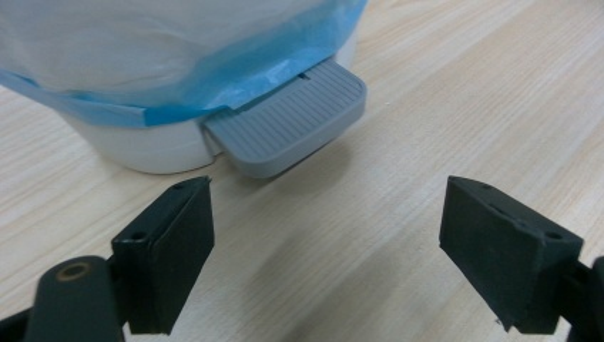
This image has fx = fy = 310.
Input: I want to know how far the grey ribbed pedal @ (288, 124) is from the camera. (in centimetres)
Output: Looks like 13.1 cm.
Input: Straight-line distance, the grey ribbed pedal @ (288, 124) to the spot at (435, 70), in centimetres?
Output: Around 11.8 cm.
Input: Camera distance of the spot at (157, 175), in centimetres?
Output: Close to 15.7 cm.
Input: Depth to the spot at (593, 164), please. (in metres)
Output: Estimated at 0.149 m.
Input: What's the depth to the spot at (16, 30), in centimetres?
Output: 8.6 cm, roughly.
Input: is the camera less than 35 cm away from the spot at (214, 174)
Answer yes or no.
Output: Yes.
